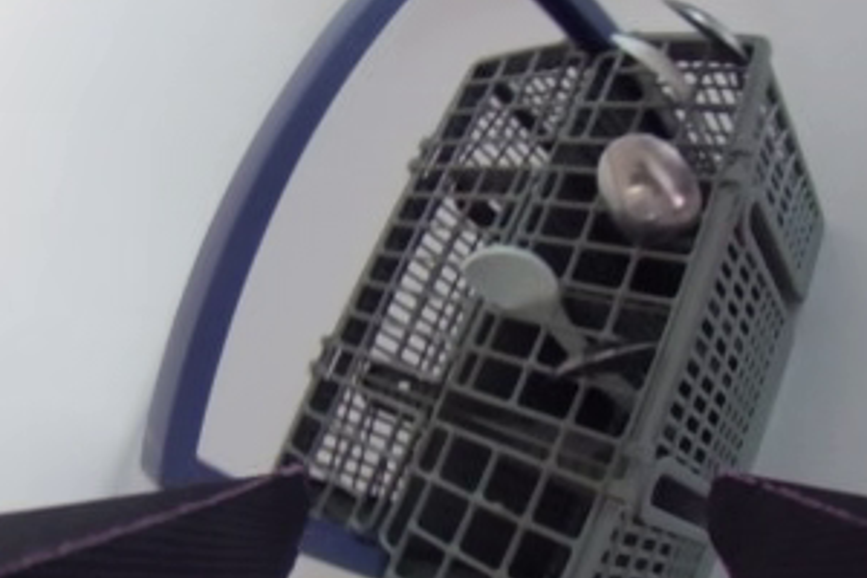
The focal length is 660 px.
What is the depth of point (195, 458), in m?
0.151
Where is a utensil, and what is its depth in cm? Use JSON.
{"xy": [645, 186], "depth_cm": 18.8}
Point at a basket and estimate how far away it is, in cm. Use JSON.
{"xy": [518, 478], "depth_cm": 19.4}
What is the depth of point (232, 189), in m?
0.155
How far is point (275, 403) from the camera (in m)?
0.479
